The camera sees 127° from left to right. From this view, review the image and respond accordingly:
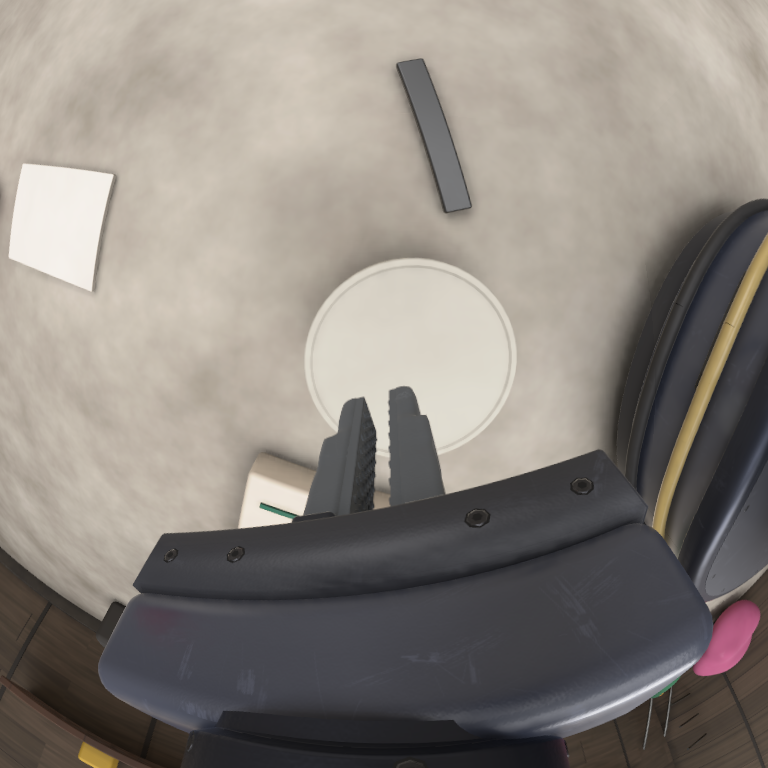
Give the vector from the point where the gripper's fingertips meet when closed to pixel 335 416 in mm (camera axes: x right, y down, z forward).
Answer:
(-40, 15, 129)

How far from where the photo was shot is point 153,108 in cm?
25.4

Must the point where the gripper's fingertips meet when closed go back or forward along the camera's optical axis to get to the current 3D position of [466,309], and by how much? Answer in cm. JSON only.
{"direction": "forward", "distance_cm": 9.3}

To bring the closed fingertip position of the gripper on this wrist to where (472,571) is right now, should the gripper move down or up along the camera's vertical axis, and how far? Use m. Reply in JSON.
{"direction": "down", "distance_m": 0.018}

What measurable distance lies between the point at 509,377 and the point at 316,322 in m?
0.159

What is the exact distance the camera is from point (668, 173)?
0.282 metres

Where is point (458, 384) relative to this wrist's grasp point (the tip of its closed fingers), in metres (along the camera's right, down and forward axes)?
(0.060, -0.012, 0.117)

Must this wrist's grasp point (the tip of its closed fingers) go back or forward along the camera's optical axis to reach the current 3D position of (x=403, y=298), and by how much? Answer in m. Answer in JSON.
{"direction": "forward", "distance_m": 0.090}

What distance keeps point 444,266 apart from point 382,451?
16.2 cm

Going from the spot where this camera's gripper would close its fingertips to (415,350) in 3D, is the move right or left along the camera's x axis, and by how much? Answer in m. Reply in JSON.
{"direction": "right", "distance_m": 0.025}

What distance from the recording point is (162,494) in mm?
483

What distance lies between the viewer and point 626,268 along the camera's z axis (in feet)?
1.114

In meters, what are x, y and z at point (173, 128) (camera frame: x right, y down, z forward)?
(-0.244, -0.297, 0.270)

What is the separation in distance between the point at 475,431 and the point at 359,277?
0.160 metres

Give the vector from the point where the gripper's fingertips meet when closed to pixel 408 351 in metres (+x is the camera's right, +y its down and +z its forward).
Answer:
(0.019, -0.037, 0.106)

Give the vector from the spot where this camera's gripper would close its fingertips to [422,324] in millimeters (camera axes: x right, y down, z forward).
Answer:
(29, -57, 98)

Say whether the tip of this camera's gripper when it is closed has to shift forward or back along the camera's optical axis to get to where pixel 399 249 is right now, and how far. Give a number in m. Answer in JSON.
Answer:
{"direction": "forward", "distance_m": 0.185}

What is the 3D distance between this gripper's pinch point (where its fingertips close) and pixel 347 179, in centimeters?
27.2

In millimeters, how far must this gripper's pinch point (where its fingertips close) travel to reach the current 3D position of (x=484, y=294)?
139

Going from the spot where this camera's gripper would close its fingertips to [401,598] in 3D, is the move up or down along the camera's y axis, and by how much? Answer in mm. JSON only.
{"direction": "down", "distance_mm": 20}
